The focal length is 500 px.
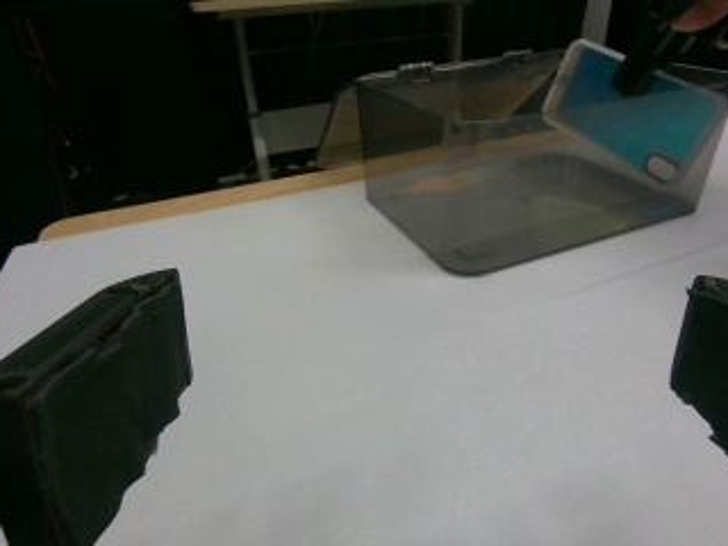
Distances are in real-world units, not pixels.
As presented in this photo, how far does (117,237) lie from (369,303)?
0.227m

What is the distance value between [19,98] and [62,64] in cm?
41.1

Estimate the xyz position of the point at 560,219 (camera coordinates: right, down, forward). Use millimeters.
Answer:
(128, -35, 316)

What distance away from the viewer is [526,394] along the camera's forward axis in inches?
8.94

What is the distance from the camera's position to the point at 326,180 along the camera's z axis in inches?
19.04

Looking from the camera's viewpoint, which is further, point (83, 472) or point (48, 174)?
point (48, 174)

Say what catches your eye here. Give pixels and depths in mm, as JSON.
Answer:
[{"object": "phone", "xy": [631, 112], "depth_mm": 296}]

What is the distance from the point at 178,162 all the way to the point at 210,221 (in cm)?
141.2

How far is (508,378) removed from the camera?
23.6cm

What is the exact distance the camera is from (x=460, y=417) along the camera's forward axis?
8.59 inches

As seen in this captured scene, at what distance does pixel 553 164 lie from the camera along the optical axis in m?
0.291

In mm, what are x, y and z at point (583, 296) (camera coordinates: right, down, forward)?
(131, 14, 288)

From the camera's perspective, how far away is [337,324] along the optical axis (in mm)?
282

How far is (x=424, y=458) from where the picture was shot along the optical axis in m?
0.202

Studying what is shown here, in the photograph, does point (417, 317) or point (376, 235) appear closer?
point (417, 317)

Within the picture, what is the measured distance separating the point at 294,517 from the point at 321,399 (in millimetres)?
59

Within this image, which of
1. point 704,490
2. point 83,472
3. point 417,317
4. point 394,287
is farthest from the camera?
point 394,287

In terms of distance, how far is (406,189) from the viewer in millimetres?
342
